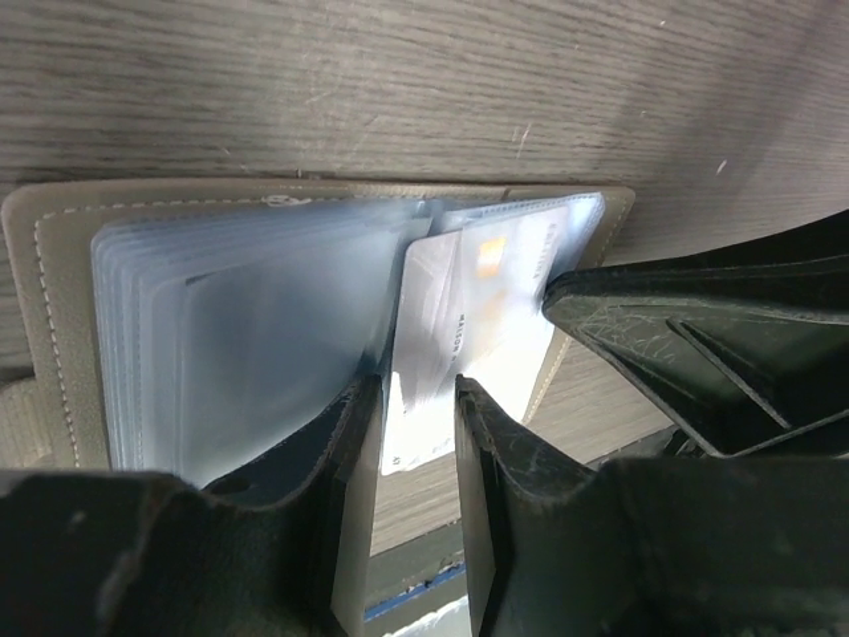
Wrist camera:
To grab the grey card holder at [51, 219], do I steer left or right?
Left
